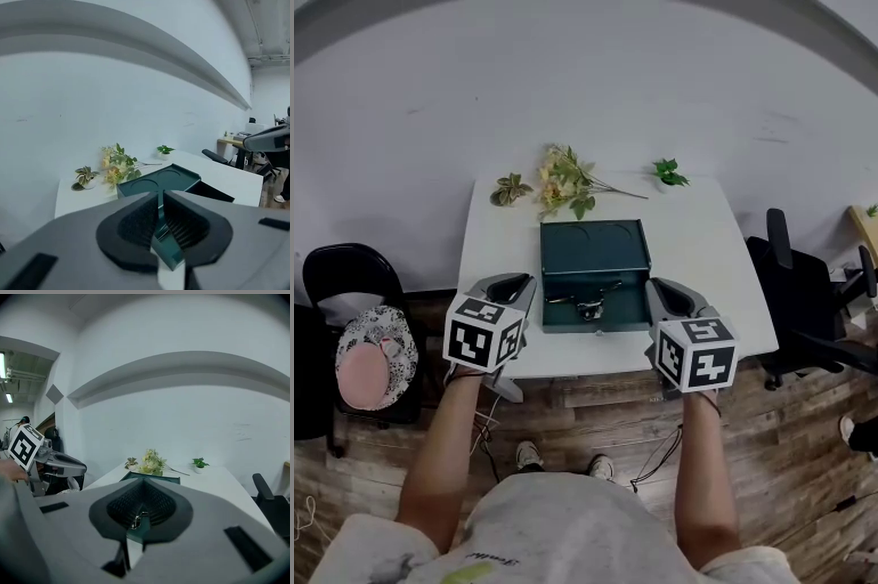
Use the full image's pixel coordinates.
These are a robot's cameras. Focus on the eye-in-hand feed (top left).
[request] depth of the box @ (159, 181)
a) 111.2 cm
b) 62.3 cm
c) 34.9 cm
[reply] c
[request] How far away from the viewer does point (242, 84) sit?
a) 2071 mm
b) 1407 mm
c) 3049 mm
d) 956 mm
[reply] b
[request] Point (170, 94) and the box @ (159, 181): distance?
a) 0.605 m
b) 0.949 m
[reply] a
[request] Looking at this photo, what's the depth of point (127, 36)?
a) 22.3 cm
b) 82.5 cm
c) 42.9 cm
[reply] c
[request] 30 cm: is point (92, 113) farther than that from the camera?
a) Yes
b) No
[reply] a
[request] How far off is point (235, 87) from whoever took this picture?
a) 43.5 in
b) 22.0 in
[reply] a
